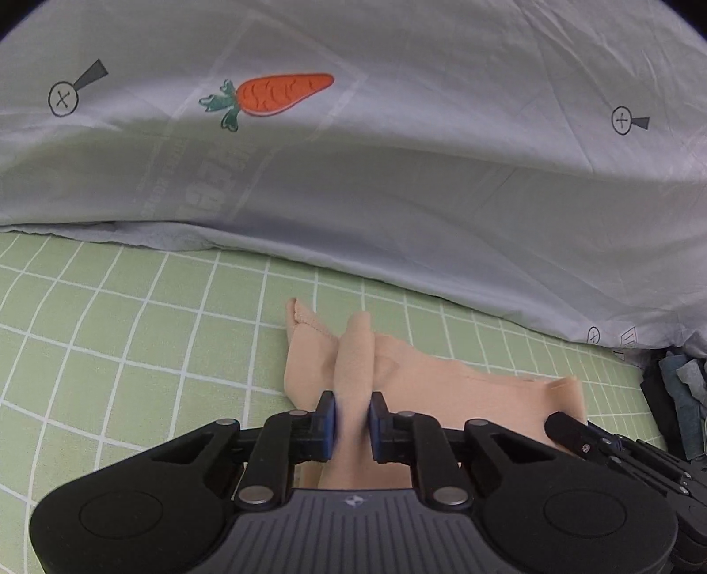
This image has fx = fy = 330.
Question: Estimate the camera's range to the white grid at (110,345).
[A] 427 millimeters
[B] 153 millimeters
[C] 256 millimeters
[D] 712 millimeters
Answer: B

Question: Quick one: depth of point (124,526)?
[A] 404 millimeters
[B] 89 millimeters
[C] 190 millimeters
[D] 42 millimeters
Answer: D

Question: Tell me the distance from the viewpoint to the orange carrot at (283,95).
[A] 150 millimeters
[B] 265 millimeters
Answer: A

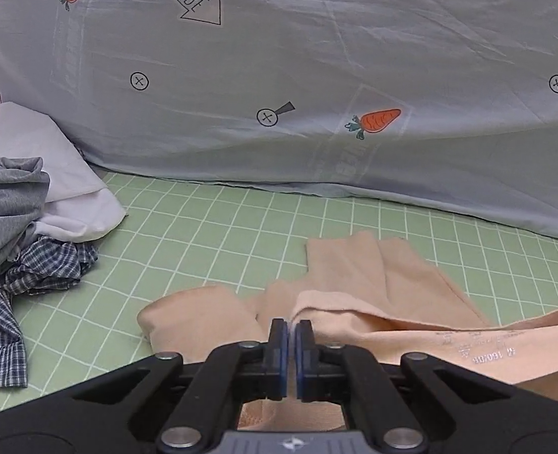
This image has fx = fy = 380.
Question: Estimate the camera's range to the green checked mat at (212,235).
[A] 3914 millimeters
[B] 1924 millimeters
[C] 465 millimeters
[D] 946 millimeters
Answer: C

Question: Quick one: depth of point (35,373)?
[A] 144 millimeters
[B] 69 millimeters
[C] 299 millimeters
Answer: C

Question: Tell me the distance from the viewpoint to the pale blue carrot-print sheet at (318,39).
[A] 1138 millimeters
[B] 679 millimeters
[C] 406 millimeters
[D] 1906 millimeters
Answer: C

